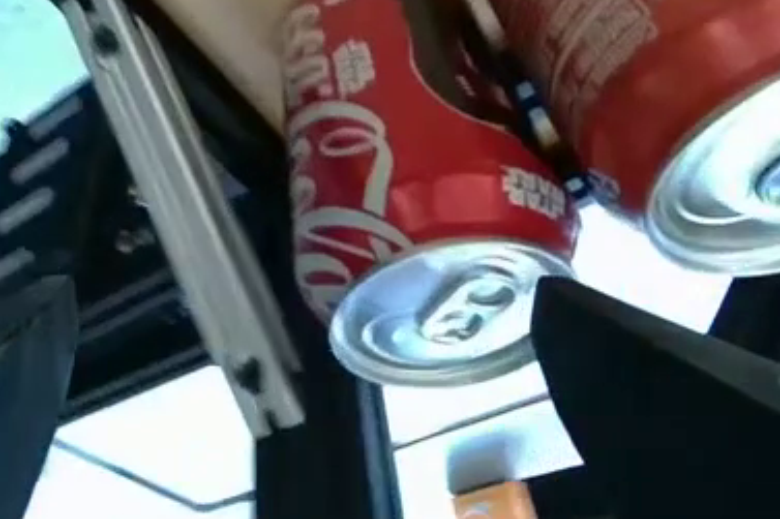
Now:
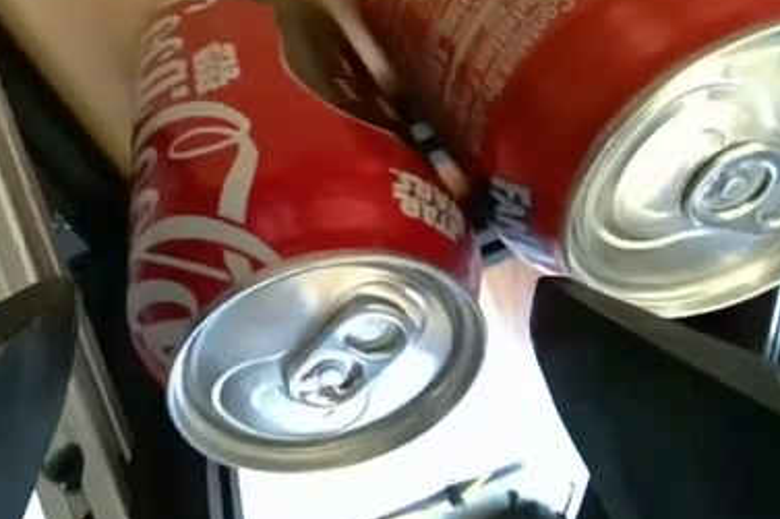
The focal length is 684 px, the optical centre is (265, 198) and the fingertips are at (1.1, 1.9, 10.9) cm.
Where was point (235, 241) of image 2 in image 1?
[377, 230]
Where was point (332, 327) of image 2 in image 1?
[455, 288]
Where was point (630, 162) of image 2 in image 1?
[706, 160]
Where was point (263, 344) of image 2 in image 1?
[401, 301]
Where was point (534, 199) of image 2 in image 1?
[623, 188]
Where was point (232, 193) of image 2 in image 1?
[373, 191]
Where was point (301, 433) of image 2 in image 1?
[434, 359]
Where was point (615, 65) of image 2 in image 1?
[691, 87]
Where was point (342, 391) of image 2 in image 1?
[465, 333]
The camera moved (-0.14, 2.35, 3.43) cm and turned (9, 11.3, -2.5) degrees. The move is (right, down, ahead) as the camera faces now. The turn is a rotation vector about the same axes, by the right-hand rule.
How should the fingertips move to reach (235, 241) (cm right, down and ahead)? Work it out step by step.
In image 1: (377, 230)
Lens distortion: small
Corrected for the turn = (377, 230) rotated by (-9, -11.3, 2.5) degrees = (238, 341)
Shift in y = 341 - 241 = 100 px
Pixels from centre = 341 - 198 = 143 px
Depth = (focal length × move down - pixels from centre × move ahead) / shift = (684 × 2.35 - 143 × 3.43) / 100 = (1607.4 - 490.49) / 100 = 1116.91 / 100 = 11.2 cm
Right of the camera = (x - centre x) × depth / focal length = (235 - 265) × 11.2 / 684 = -0.5 cm
Down from the camera = (y - centre y) × depth / focal length = (241 - 198) × 11.2 / 684 = 0.7 cm
From the fingertips = (right, down, depth) - fingertips = (-0.5, 0.7, 11.2) - (1.1, 1.9, 10.9) = (-1.6, -1.2, 0.3) cm
Between the fingers? maybe
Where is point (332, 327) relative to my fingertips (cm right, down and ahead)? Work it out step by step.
In image 1: (455, 288)
Lens distortion: small
Corrected for the turn = (455, 288) rotated by (-9, -11.3, 2.5) degrees = (313, 401)
Shift in y = 401 - 327 = 74 px
Pixels from centre = 401 - 198 = 203 px
Depth = (focal length × move down - pixels from centre × move ahead) / shift = (684 × 2.35 - 203 × 3.43) / 74 = (1607.4 - 696.29) / 74 = 911.11 / 74 = 12.3 cm
Right of the camera = (x - centre x) × depth / focal length = (332 - 265) × 12.3 / 684 = 1.2 cm
Down from the camera = (y - centre y) × depth / focal length = (327 - 198) × 12.3 / 684 = 2.3 cm
From the fingertips = (right, down, depth) - fingertips = (1.2, 2.3, 12.3) - (1.1, 1.9, 10.9) = (0.1, 0.4, 1.4) cm
Between the fingers? maybe
